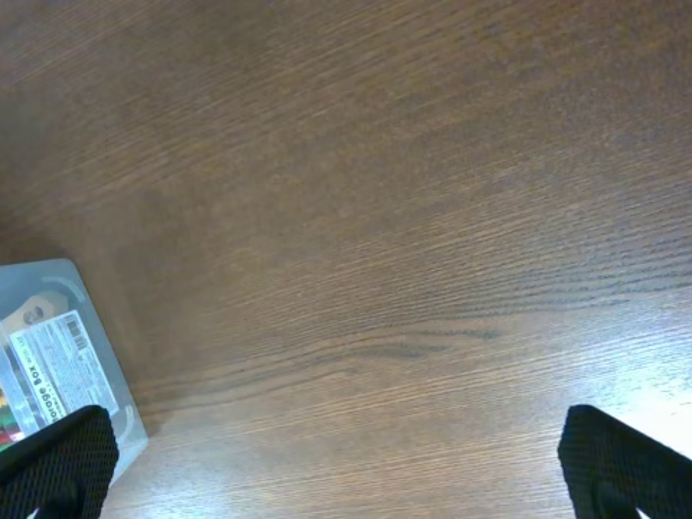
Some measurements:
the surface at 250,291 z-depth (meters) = 0.329
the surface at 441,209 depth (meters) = 0.292
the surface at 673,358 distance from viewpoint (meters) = 0.281
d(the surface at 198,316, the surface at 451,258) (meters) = 0.185
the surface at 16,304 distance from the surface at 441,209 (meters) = 0.276
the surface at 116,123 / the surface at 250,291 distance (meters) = 0.154
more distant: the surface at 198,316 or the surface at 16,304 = surface at 198,316
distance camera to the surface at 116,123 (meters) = 0.326
